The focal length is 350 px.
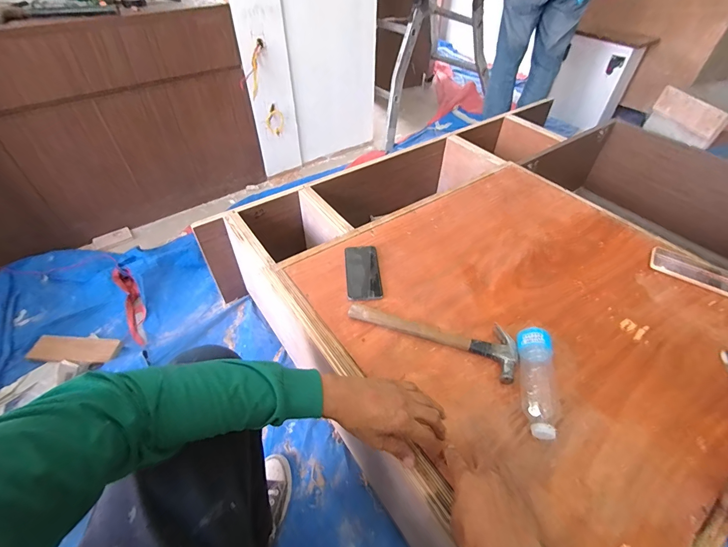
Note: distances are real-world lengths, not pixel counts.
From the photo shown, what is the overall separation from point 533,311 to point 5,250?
1.62 metres

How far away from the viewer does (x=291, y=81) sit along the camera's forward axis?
1418mm

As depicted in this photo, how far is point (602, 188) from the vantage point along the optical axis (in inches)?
61.05

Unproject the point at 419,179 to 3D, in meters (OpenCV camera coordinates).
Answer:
(0.197, -0.334, 1.240)

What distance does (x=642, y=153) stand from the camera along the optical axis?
55.12 inches

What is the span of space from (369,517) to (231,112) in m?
1.36

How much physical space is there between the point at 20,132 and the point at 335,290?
1.09m

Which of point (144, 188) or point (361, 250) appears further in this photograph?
point (144, 188)

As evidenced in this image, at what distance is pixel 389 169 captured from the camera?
1.16m

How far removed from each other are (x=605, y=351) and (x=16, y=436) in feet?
2.65

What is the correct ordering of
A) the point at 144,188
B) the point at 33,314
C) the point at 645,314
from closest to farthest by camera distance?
the point at 645,314 → the point at 33,314 → the point at 144,188

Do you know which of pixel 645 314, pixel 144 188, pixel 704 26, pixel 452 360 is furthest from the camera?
pixel 704 26

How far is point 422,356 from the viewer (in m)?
0.63

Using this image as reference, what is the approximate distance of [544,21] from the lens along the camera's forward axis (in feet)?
4.60

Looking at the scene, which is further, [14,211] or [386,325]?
[14,211]

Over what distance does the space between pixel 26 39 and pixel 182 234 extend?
26.38 inches

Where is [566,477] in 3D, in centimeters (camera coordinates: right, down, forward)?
(29.3, 29.5, 50.4)

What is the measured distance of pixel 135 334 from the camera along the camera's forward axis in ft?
3.38

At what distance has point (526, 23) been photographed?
1.38 m

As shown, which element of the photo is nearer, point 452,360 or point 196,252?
point 452,360

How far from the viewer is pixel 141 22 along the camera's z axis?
104.5 cm

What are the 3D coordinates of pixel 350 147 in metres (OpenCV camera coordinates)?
(-0.070, -0.652, 1.801)

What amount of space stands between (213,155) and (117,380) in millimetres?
1204
